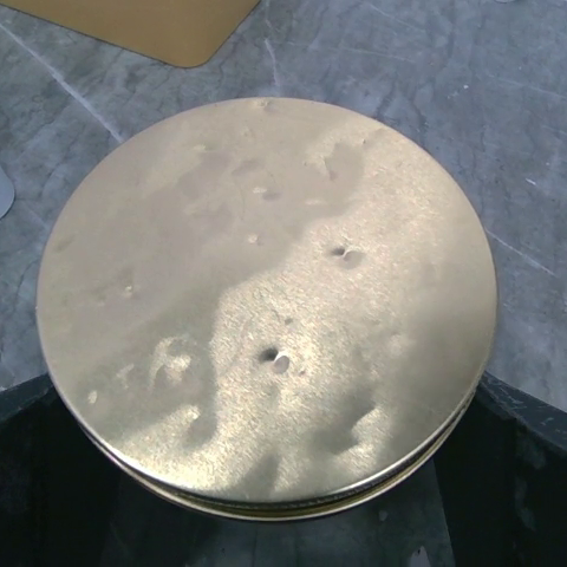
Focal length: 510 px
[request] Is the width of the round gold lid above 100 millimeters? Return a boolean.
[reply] false
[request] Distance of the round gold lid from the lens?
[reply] 88 millimeters
